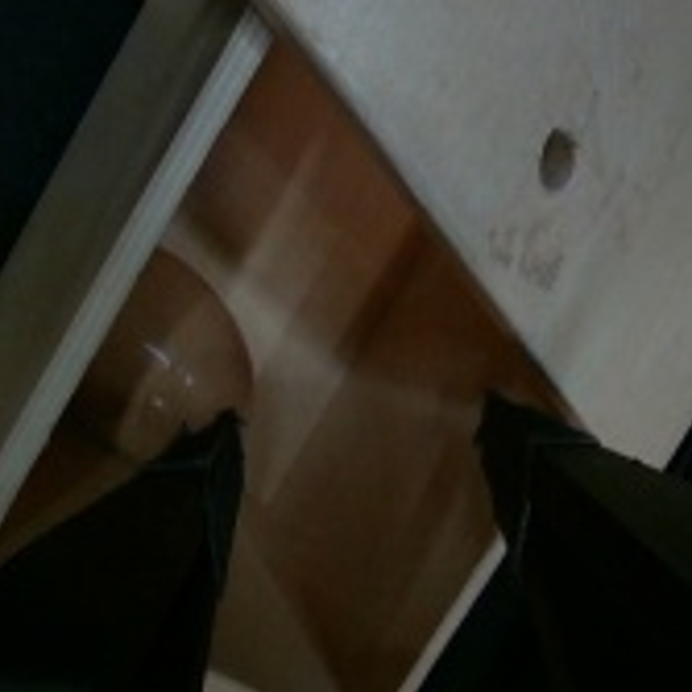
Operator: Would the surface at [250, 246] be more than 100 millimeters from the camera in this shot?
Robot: Yes.
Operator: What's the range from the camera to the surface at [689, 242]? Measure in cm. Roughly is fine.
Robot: The camera is 14 centimeters from the surface at [689, 242].
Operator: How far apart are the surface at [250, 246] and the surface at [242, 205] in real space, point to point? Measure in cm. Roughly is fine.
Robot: They're about 1 centimeter apart.
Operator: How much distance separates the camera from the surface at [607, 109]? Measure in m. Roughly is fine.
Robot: It's roughly 0.12 meters from the lens.
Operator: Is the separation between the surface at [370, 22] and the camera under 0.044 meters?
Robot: No.
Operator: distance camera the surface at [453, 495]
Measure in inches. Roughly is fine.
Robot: Looks like 7 inches.
